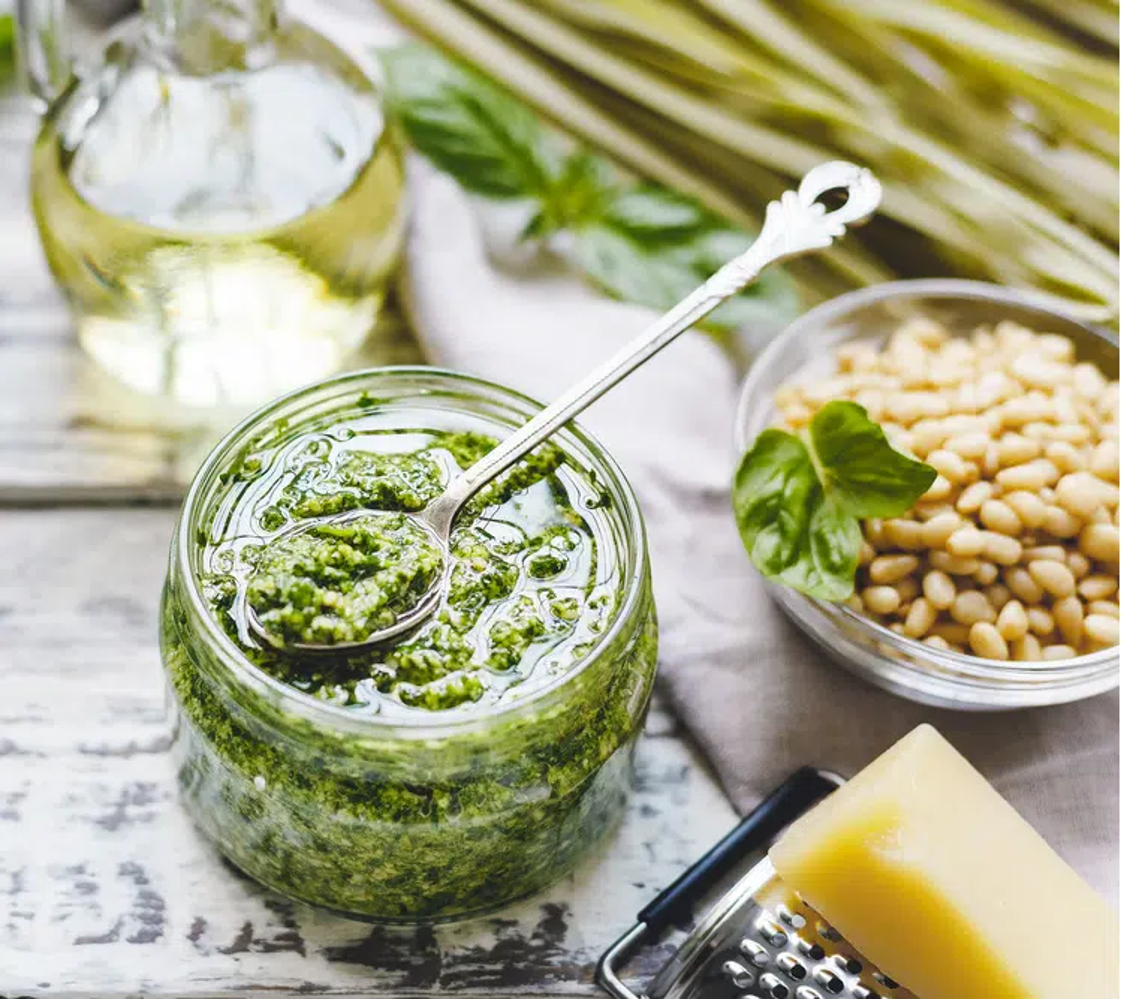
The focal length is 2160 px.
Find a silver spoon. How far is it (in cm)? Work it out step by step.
Location: (773, 247)
Opposite edges: (283, 652), (867, 171)
Span in the image = sqrt((867 - 283)**2 + (652 - 171)**2) = 757 px
Physical span ~ 13.6 cm
Distance = focal length * physical span / span in the image = 2160 * 13.6 / 757 = 38.8 cm
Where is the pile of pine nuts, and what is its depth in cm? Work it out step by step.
Location: (988, 490)
Opposite edges: (925, 319), (1051, 658)
Span in the image = sqrt((1051 - 925)**2 + (658 - 319)**2) = 362 px
Physical span ~ 6.8 cm
Distance = focal length * physical span / span in the image = 2160 * 6.8 / 362 = 40.6 cm
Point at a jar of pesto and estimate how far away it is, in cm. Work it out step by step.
Location: (436, 701)
Opposite edges: (386, 369), (427, 917)
Span in the image = sqrt((427 - 386)**2 + (917 - 369)**2) = 550 px
Physical span ~ 9.4 cm
Distance = focal length * physical span / span in the image = 2160 * 9.4 / 550 = 36.9 cm
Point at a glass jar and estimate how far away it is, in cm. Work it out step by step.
Location: (404, 764)
Opposite edges: (368, 917), (467, 378)
Span in the image = sqrt((467 - 368)**2 + (917 - 378)**2) = 548 px
Physical span ~ 9.3 cm
Distance = focal length * physical span / span in the image = 2160 * 9.3 / 548 = 36.7 cm
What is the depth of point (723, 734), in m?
0.41
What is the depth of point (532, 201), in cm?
47.5
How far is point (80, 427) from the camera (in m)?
0.46
